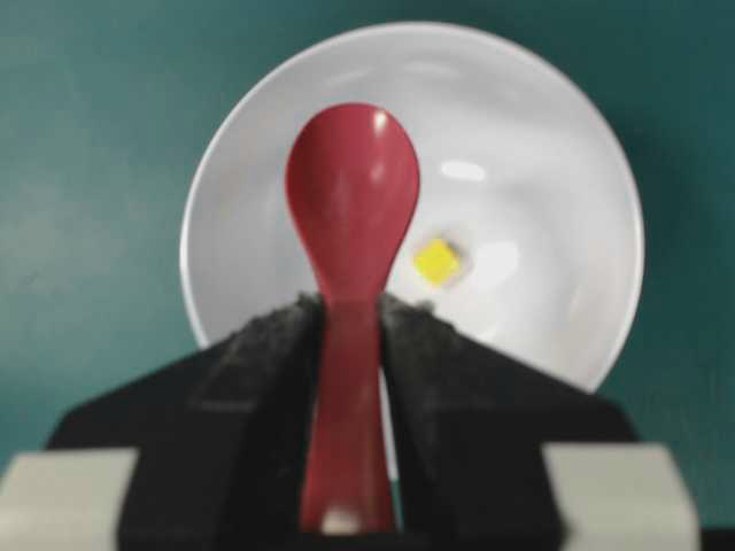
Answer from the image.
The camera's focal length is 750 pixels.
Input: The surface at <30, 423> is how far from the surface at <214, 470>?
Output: 30.7 cm.
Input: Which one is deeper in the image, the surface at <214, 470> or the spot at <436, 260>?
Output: The spot at <436, 260>.
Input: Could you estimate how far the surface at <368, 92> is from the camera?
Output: 27.9 cm.
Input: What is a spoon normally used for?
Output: It is normally used for scooping, stirring or eating food.
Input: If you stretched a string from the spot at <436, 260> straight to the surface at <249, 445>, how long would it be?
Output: 22.0 cm.
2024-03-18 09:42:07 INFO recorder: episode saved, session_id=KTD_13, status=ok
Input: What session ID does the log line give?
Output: KTD_13
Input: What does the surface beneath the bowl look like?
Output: It is a plain, dark teal-green surface.
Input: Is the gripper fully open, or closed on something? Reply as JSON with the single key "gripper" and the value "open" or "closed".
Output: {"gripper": "closed"}
